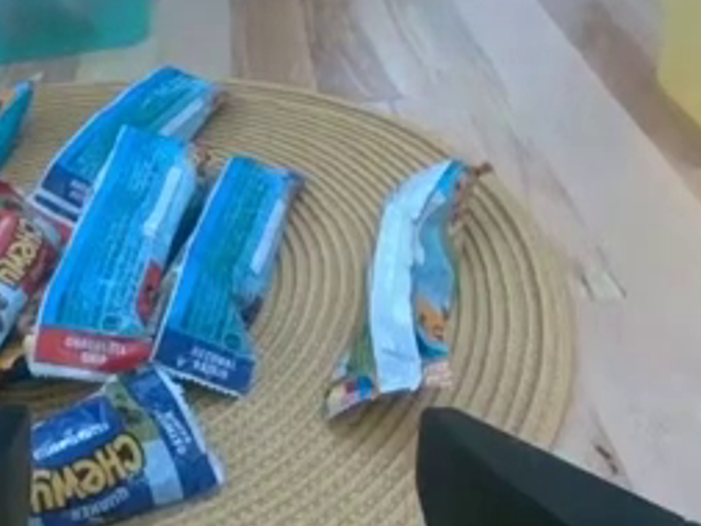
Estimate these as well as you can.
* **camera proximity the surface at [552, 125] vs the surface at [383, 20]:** the surface at [552, 125]
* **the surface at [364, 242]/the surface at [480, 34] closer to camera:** the surface at [364, 242]
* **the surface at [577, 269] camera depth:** 33.6 centimetres
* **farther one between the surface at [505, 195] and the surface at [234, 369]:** the surface at [505, 195]
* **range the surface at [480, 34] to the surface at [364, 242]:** 21.7 centimetres
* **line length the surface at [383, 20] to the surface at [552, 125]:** 15.2 centimetres
